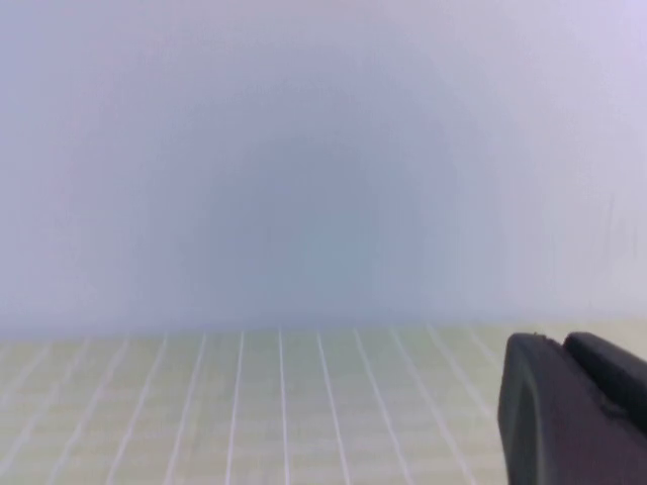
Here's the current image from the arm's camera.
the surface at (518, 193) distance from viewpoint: 768 mm
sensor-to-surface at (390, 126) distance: 726 mm
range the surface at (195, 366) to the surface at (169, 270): 144 mm
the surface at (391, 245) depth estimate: 777 mm
